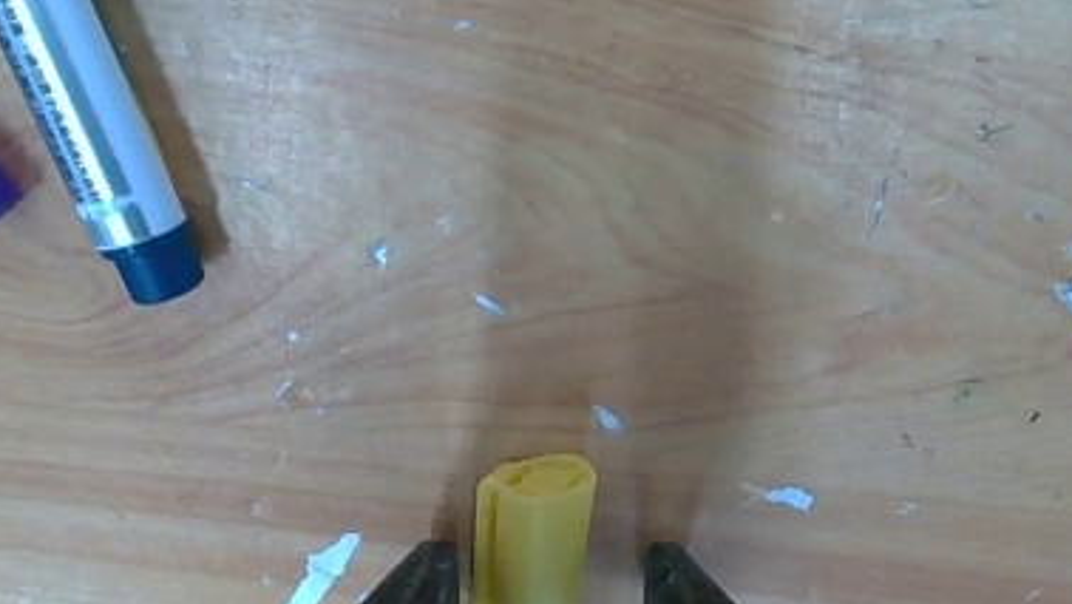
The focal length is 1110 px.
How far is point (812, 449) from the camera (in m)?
0.14
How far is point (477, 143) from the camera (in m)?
0.12
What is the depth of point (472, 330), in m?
0.14
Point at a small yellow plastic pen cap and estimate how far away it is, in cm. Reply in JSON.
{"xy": [531, 526], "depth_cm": 13.8}
